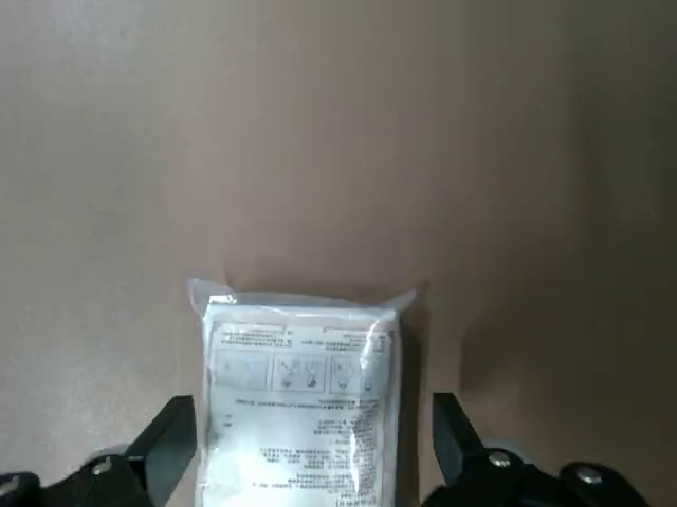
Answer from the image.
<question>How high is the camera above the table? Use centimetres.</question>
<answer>The lens's height over the table is 16.8cm.</answer>
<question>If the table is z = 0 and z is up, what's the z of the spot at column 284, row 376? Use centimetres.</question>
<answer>Relative to the table, the height of the spot at column 284, row 376 is 1.9cm.</answer>
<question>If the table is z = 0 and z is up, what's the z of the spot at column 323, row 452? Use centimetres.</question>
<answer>Relative to the table, the height of the spot at column 323, row 452 is 2.1cm.</answer>
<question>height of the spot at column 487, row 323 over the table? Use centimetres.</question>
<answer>Relative to the table, the height of the spot at column 487, row 323 is 0.0cm.</answer>
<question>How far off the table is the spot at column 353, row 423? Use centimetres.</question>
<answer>The spot at column 353, row 423 is 2.0cm above the table.</answer>
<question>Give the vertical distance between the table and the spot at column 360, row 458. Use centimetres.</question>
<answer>Measured up from the table, the spot at column 360, row 458 is at 1.9cm.</answer>
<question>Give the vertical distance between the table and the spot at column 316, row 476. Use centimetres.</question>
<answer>Measured up from the table, the spot at column 316, row 476 is at 2.2cm.</answer>
